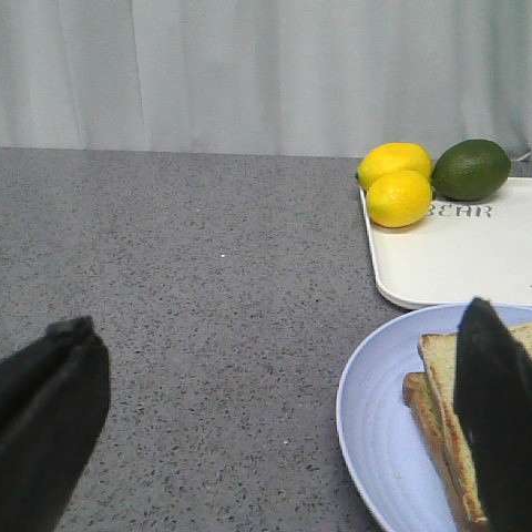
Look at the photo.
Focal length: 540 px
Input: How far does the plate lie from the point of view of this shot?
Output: Around 33.1cm
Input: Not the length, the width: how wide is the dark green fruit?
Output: Around 8.1cm
